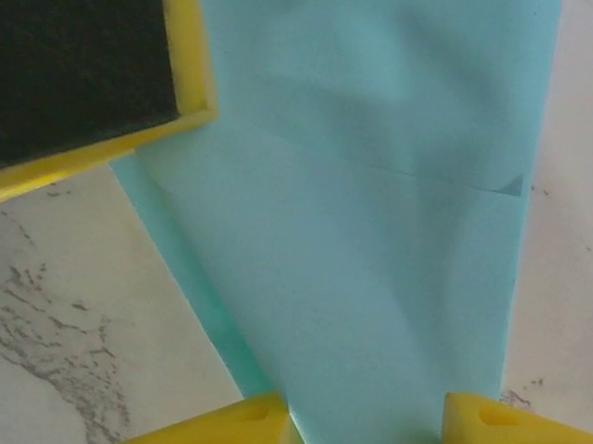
In the pointing direction, the distance still to close between the jaws and the teal paper at pixel x=346, y=207 is 1.0 in.
To aim the arm at the teal paper at pixel x=346, y=207, jog it 0.3 in left and 1.2 in up.
